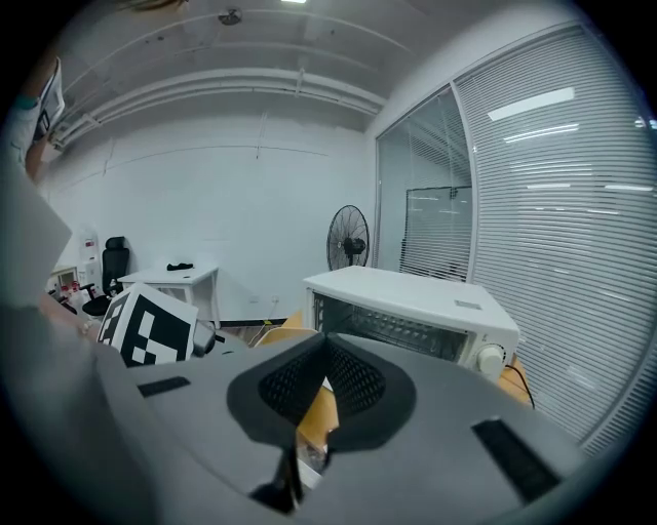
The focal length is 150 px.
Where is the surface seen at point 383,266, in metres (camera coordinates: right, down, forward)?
(0.579, 0.083, 1.626)

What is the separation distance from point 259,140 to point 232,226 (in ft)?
3.371

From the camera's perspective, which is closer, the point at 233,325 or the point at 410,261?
the point at 410,261

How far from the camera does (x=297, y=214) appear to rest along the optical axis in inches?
66.88

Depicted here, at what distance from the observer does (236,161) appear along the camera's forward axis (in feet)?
4.616

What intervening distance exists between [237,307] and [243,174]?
151.1cm

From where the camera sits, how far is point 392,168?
1.396m

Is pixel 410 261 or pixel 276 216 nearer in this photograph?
pixel 410 261

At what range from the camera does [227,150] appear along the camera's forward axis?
1.348m

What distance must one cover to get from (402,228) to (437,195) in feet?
1.434

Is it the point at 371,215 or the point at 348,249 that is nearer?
the point at 348,249

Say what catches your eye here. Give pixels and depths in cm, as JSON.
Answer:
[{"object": "oven", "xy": [411, 307], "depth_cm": 22.5}]

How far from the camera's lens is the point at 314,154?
5.409 ft

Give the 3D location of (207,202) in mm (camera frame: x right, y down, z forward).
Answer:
(-1325, -609, 1381)

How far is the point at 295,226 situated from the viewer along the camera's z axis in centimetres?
171.0

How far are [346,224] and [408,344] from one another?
1267 millimetres

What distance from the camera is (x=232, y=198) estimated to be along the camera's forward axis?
146.2cm

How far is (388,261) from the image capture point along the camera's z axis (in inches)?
60.56
